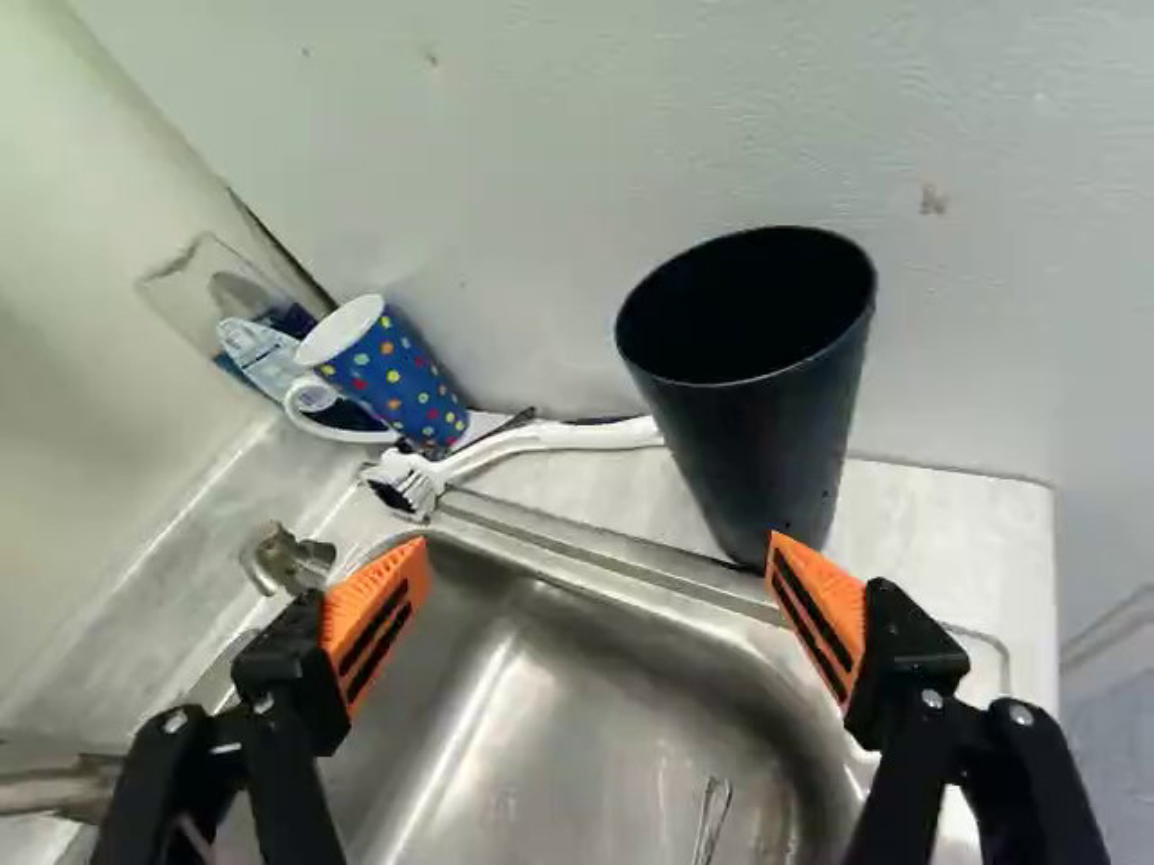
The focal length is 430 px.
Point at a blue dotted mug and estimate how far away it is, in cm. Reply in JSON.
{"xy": [393, 377], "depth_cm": 37.4}
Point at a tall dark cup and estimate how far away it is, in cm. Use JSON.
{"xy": [767, 415], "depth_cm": 14.5}
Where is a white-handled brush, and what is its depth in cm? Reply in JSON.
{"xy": [541, 440], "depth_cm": 37.3}
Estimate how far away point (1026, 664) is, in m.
0.19
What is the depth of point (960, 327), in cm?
18.9
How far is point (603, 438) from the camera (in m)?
0.35
